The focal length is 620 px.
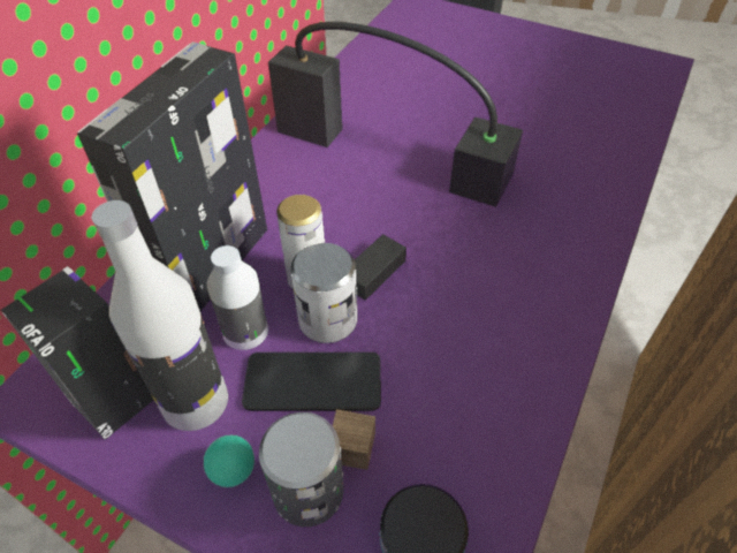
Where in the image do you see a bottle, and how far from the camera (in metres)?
(160, 325), 0.554 metres

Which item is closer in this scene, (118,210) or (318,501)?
(118,210)

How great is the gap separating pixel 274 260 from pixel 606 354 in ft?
4.35

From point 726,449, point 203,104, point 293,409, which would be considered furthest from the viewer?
point 726,449

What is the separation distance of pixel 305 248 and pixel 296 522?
11.72 inches

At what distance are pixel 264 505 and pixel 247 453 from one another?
0.06 meters

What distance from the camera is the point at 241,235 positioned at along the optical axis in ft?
2.73

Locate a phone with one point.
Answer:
(312, 381)

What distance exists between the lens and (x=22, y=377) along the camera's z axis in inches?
29.22

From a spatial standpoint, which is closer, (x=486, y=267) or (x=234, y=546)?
(x=234, y=546)

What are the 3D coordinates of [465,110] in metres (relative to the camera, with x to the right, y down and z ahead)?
(0.170, -0.291, 1.084)

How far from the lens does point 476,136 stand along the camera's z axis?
89.7 cm

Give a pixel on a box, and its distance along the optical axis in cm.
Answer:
(81, 349), 59.1 cm

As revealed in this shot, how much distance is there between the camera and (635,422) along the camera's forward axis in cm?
149.1

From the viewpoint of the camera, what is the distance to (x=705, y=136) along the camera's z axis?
8.280ft

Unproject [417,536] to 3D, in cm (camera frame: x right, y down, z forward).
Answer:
(4.6, 24.6, 58.8)

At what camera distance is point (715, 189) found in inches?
91.28

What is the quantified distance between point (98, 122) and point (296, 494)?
0.40 metres

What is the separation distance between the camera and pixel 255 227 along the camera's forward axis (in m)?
0.86

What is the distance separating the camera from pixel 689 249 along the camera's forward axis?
2125mm
